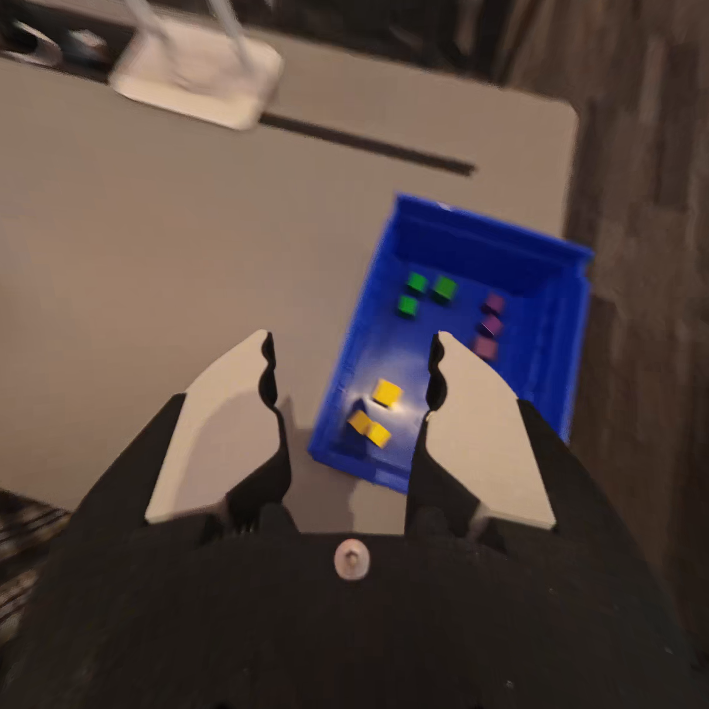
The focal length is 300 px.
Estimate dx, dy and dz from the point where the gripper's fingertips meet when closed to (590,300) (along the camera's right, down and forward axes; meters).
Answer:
(0.957, -0.212, 1.063)

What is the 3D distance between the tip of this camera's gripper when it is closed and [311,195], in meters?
0.37

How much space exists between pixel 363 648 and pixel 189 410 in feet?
0.22

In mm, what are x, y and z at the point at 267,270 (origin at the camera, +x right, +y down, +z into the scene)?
(-119, -115, 406)

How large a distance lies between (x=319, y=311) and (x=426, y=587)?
36.5cm

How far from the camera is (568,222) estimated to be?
1283 millimetres

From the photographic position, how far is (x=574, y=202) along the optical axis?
1304 mm

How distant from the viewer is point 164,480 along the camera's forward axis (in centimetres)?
6.5

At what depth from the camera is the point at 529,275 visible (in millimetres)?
362

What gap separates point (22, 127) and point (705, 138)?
2.42 meters

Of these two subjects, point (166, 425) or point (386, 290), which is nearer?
point (166, 425)

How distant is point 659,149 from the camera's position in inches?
53.89

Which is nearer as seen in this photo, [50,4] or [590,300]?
[50,4]

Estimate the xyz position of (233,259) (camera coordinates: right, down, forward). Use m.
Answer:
(-0.166, -0.130, 0.408)

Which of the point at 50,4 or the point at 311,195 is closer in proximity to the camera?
the point at 311,195

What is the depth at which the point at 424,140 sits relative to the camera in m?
0.46

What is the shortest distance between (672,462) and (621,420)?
213mm

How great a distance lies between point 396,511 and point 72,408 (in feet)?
1.34

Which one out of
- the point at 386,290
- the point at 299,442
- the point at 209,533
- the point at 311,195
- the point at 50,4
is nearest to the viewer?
the point at 209,533

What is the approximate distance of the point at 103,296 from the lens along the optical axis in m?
0.39

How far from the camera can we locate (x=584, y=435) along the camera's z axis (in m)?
1.09

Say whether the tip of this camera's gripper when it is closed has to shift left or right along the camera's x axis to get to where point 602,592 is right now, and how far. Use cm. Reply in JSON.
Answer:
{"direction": "right", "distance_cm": 4.1}

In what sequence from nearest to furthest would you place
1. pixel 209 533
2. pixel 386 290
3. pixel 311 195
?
pixel 209 533, pixel 386 290, pixel 311 195

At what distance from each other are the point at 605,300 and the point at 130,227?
1.55 meters

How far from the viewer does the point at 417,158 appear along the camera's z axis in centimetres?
44.9

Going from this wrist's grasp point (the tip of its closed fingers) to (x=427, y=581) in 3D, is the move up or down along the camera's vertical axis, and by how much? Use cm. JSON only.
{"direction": "down", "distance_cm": 4.5}

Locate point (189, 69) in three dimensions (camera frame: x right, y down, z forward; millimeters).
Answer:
(-257, -444, 463)
